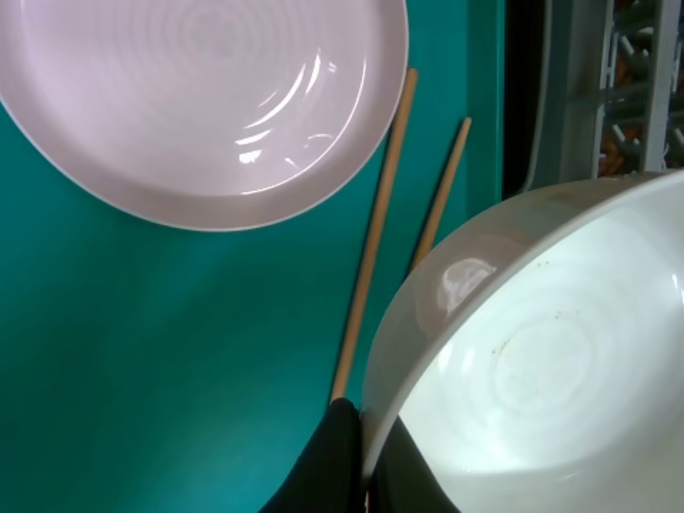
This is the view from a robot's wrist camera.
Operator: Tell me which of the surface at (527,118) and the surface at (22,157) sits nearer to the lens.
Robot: surface at (22,157)
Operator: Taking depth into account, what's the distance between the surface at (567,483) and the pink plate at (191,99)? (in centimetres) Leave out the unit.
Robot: 22.0
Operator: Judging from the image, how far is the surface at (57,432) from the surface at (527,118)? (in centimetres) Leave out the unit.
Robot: 29.8
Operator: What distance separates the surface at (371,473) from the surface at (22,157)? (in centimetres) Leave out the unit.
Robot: 22.4
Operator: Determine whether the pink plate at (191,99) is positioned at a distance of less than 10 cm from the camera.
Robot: No.
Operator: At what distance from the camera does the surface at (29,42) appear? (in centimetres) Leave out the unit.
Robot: 20.4
